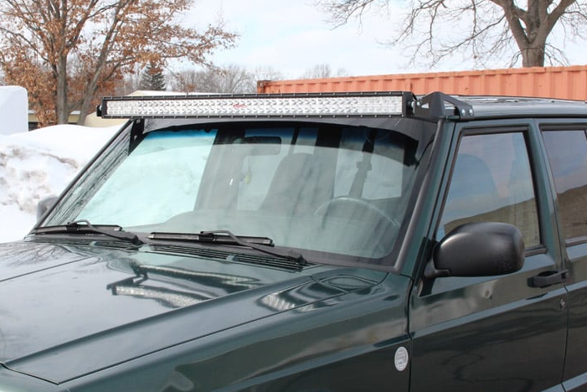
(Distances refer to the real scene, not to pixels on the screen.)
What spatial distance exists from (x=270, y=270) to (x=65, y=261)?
77 cm

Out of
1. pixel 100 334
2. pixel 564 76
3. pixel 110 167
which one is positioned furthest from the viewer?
pixel 564 76

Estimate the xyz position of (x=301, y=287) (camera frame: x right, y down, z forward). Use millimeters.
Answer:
(24, 294, 2676)

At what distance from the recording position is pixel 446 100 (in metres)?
3.13

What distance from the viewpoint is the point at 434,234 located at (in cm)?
299

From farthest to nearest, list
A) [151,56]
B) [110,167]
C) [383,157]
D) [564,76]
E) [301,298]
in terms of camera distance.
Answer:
[151,56] → [564,76] → [110,167] → [383,157] → [301,298]

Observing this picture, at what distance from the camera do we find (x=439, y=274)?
9.45 ft

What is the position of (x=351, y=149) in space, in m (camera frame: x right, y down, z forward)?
(0.22, -0.18, 3.24)

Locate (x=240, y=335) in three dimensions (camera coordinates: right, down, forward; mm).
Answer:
(-146, 386, 2305)

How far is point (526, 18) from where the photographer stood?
1229 inches

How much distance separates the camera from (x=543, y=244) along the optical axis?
3.52m

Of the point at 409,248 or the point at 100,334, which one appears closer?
the point at 100,334

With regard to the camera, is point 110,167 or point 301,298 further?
point 110,167

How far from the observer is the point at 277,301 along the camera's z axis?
2.55 metres

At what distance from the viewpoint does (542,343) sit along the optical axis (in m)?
3.36

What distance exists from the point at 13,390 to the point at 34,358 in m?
0.14

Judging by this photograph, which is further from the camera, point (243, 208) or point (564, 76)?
point (564, 76)

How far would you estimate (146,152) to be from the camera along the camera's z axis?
383 centimetres

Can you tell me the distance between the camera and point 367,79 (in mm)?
17070

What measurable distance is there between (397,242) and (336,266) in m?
0.23

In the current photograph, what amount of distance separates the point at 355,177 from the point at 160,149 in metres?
1.07

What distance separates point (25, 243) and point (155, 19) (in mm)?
31176

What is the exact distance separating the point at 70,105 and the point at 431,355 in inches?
1369
